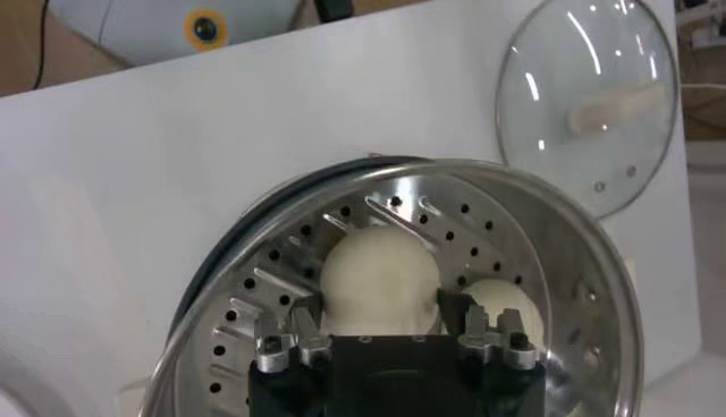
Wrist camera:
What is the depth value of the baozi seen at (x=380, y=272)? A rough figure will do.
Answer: Around 23 cm.
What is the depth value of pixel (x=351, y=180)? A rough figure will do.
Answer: Around 17 cm.
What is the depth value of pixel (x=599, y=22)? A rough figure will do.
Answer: Around 46 cm.
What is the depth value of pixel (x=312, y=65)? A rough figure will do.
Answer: Around 37 cm.
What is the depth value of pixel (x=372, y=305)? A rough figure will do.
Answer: Around 23 cm.
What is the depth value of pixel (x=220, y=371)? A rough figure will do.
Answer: Around 23 cm.
